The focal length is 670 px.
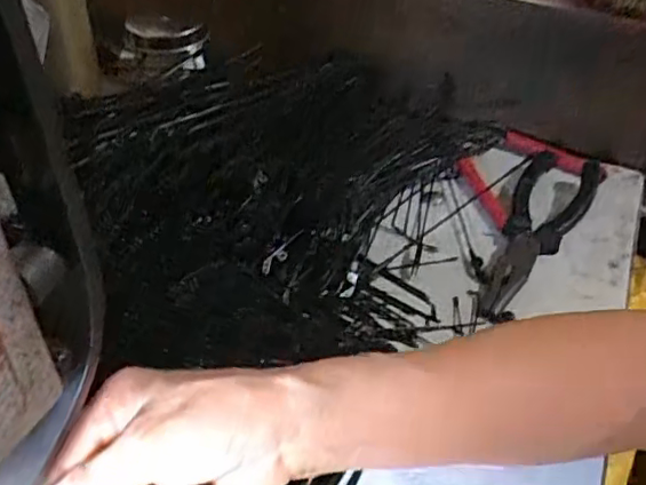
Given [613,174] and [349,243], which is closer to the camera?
[349,243]

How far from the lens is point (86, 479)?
0.838 feet

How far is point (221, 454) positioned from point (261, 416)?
0.85 inches

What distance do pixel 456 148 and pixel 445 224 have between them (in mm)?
93

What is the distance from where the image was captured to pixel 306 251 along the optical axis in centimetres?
45.5

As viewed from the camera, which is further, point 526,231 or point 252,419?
point 526,231

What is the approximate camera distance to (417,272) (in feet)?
1.524

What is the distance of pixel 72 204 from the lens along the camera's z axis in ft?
0.701

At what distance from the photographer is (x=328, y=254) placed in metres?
0.461

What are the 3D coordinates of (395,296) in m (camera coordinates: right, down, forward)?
(0.048, 0.036, 0.446)

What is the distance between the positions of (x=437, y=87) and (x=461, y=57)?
0.110 feet

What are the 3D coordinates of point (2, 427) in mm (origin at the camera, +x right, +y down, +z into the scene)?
(-89, 51, 181)

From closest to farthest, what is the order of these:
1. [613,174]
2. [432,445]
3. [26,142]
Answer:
1. [26,142]
2. [432,445]
3. [613,174]

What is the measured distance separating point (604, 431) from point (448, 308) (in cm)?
13.8

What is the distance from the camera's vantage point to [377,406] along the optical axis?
0.941 ft

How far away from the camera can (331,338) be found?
1.376 feet

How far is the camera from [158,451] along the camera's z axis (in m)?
0.260

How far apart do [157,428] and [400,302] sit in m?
0.220

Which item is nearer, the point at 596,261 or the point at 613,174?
the point at 596,261

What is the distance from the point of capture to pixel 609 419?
0.321m

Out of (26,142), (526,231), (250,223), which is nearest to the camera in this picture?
(26,142)

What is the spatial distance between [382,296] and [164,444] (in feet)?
0.709

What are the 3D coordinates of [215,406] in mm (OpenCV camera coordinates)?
(-43, 65, 264)
